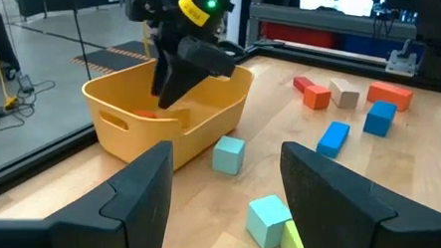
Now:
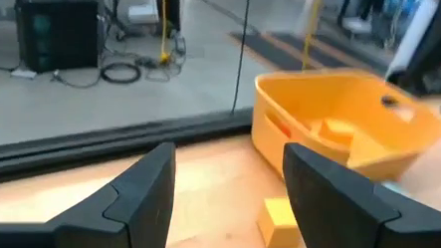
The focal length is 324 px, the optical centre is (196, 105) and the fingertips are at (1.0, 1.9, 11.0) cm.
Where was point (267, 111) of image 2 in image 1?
[101, 112]
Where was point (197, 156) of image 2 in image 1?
[58, 176]
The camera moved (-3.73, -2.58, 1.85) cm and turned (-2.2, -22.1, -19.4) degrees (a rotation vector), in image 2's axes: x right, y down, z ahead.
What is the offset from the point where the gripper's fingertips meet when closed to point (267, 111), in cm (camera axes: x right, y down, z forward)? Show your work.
Same point in image 1: (101, 112)
Lens distortion: small
Corrected for the turn = (101, 112) rotated by (2.2, 22.1, 19.4) degrees = (231, 89)
Shift in x = 231 − 267 = -36 px
Pixels from centre = 231 − 196 = 35 px
Depth = (focal length × move right − pixels from centre × move ahead) ÷ shift = (324 × (-3.73) − 35 × 1.85) ÷ (-36) = (-1208.52 − 64.75) ÷ (-36) = -1273.27 ÷ (-36) = 35.4 cm
Right of the camera = (x − centre x) × depth ÷ focal length = (267 − 196) × 35.4 ÷ 324 = 7.8 cm
Down from the camera = (y − centre y) × depth ÷ focal length = (111 − 105) × 35.4 ÷ 324 = 0.7 cm
Offset = (right, down, depth) − fingertips = (7.8, 0.7, 35.4) − (1.0, 1.9, 11.0) = (6.8, -1.2, 24.4) cm
Would the fingertips close on that exact spot? no
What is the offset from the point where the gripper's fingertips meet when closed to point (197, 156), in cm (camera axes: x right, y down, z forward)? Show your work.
Same point in image 1: (58, 176)
Lens distortion: small
Corrected for the turn = (58, 176) rotated by (2.2, 22.1, 19.4) degrees = (177, 132)
Shift in y = 132 − 156 = -24 px
Pixels from centre = 132 − 105 = 27 px
Depth = (focal length × move down − pixels from centre × move ahead) ÷ shift = (324 × (-2.58) − 27 × 1.85) ÷ (-24) = (-835.92 − 49.95) ÷ (-24) = -885.87 ÷ (-24) = 36.9 cm
Right of the camera = (x − centre x) × depth ÷ focal length = (197 − 196) × 36.9 ÷ 324 = 0.1 cm
Down from the camera = (y − centre y) × depth ÷ focal length = (156 − 105) × 36.9 ÷ 324 = 5.8 cm
Offset = (right, down, depth) − fingertips = (0.1, 5.8, 36.9) − (1.0, 1.9, 11.0) = (-0.9, 3.9, 25.9) cm
Would the fingertips close on that exact spot? no
